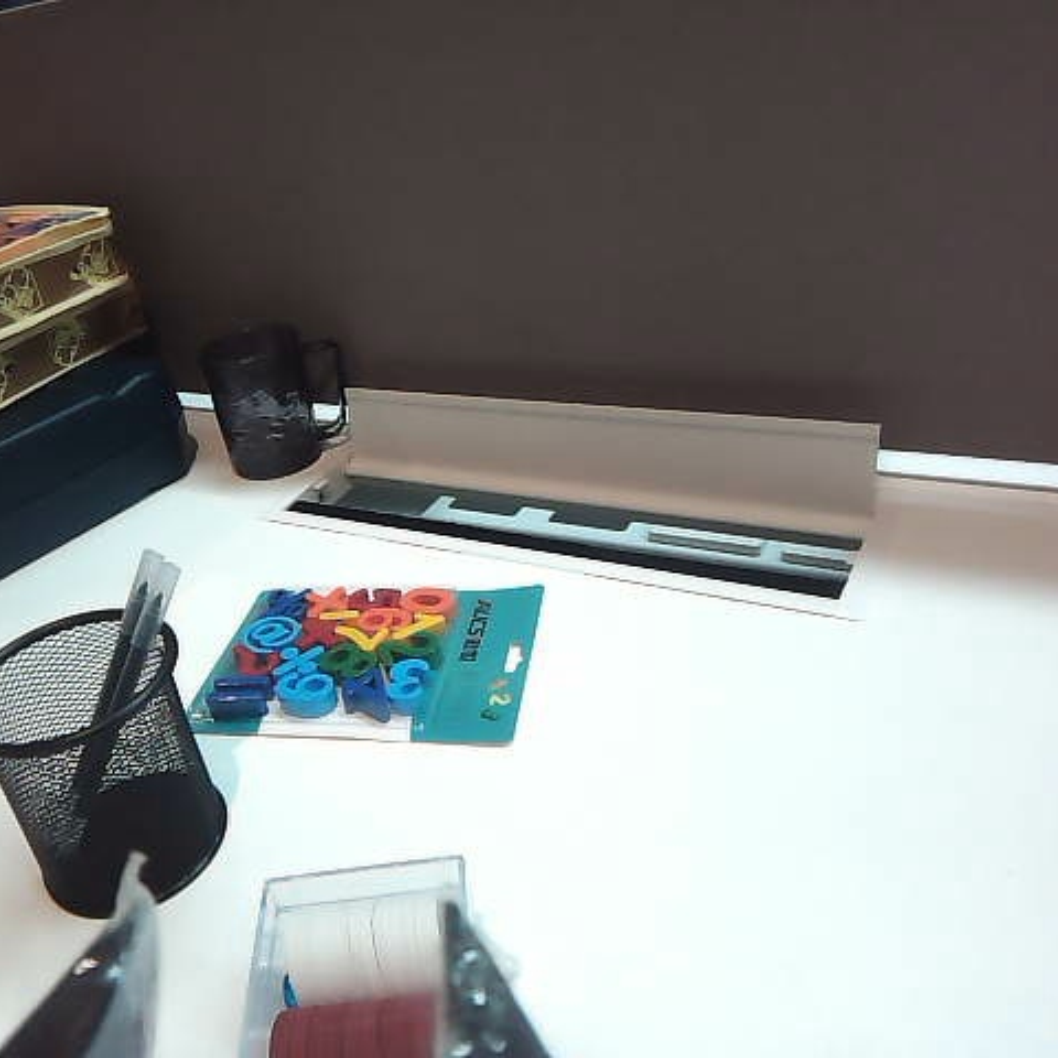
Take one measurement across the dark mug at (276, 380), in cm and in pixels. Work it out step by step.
True size ≈ 11.5 cm
Opposite edges: (260, 325), (303, 468)
Size in the image = sqrt((303 - 260)^2 + (468 - 325)^2) = 149 px
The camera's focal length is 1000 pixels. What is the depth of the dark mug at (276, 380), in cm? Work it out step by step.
Distance from the camera = focal length * true size / size in the image = 1000 * 11.5 / 149 = 77.2 cm
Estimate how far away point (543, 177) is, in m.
0.619
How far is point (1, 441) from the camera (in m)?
0.685
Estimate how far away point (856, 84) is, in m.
0.507
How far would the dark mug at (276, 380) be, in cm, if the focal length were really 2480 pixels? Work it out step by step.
Distance from the camera = focal length * true size / size in the image = 2480 * 11.5 / 149 = 191.4 cm
